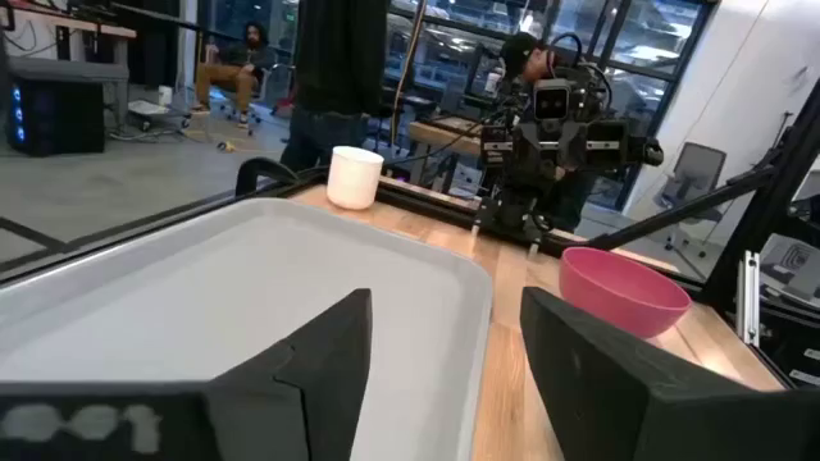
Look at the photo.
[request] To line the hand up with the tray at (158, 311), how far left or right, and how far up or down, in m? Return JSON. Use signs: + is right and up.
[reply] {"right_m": -0.227, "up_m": -0.125}
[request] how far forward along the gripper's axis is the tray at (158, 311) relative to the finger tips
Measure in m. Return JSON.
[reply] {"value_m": 0.209}
